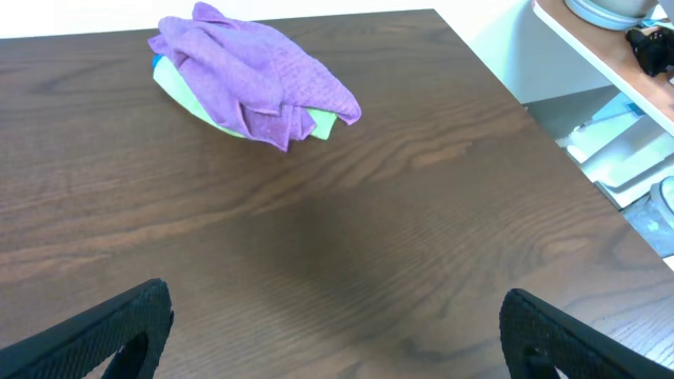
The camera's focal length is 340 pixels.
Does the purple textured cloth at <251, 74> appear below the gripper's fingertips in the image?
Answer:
no
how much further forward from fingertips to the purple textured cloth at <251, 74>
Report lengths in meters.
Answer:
0.314 meters
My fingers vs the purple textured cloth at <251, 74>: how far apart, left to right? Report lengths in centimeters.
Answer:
9.2 centimeters to the left
